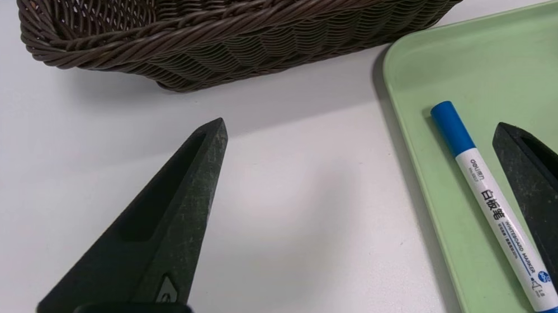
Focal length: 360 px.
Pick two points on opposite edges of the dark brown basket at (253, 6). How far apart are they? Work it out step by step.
Actual size ~ 26.8 cm
Edges: (19, 15), (443, 15)
Size in the image = 443 - 19 = 424 px
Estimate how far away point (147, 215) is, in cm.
7.9
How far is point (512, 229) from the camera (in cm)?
21.1
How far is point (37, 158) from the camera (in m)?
0.280
